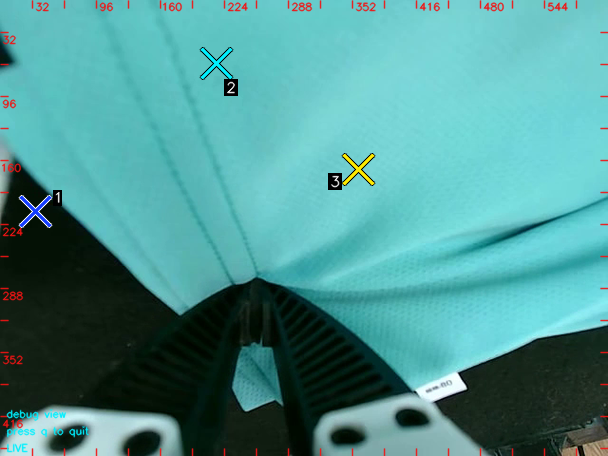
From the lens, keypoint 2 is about 88 mm away.
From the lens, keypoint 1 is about 104 mm away.
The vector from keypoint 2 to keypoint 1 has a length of 58 mm.
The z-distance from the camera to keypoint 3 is 107 mm.
